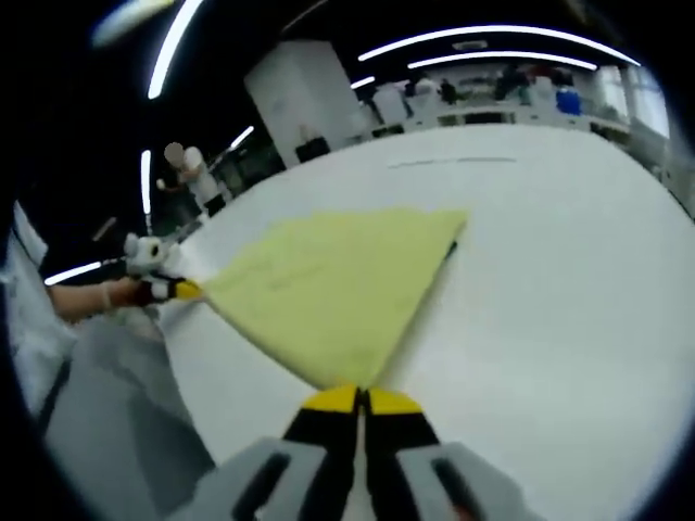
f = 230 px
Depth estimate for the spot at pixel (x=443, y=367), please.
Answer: 0.121 m
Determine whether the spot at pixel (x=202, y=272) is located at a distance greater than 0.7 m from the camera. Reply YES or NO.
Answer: NO
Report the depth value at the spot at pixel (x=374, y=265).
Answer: 0.203 m
